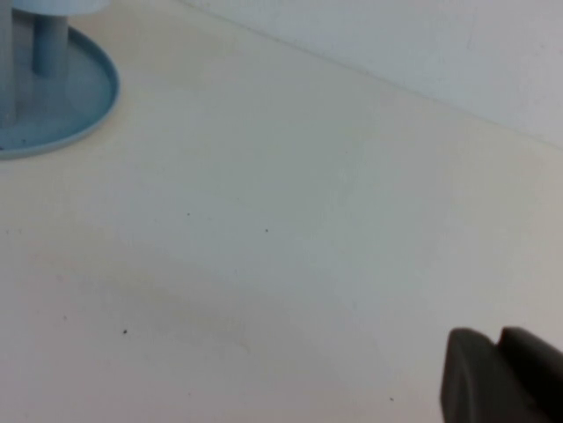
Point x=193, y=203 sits 34 cm from the camera.
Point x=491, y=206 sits 45 cm from the camera.
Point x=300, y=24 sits 55 cm from the camera.
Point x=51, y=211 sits 30 cm from the camera.
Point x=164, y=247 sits 31 cm from the camera.
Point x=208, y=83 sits 45 cm from the camera.
